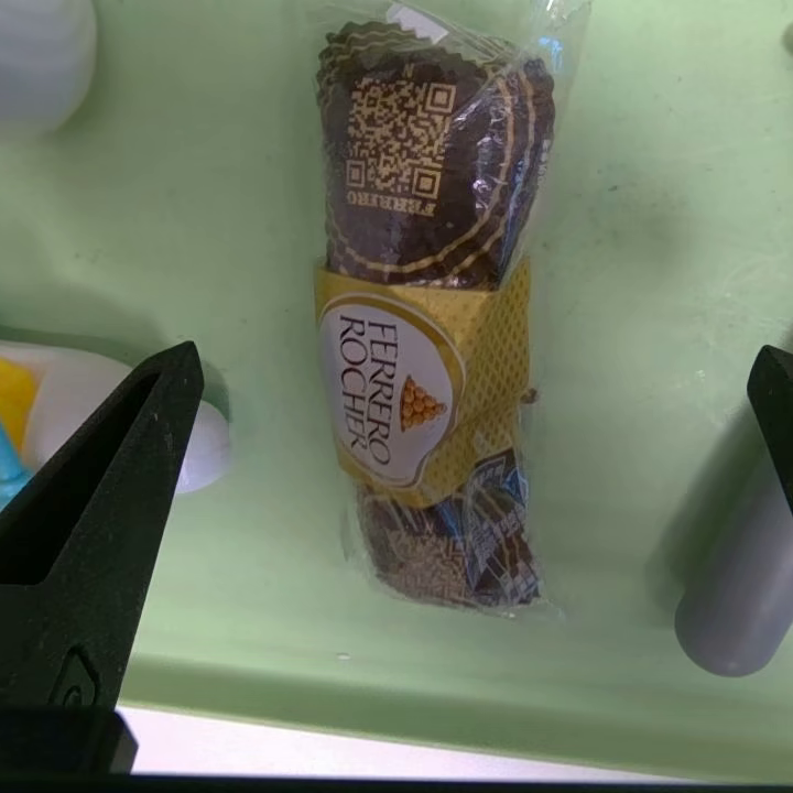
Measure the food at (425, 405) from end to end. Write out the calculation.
True span ~ 10.7 cm
Edge pixels: (420, 600), (437, 44)
Span in pixels = sqrt((437 - 420)**2 + (600 - 44)**2) = 556 px
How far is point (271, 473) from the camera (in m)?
0.179
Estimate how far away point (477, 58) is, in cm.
11.0
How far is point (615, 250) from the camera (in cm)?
14.9
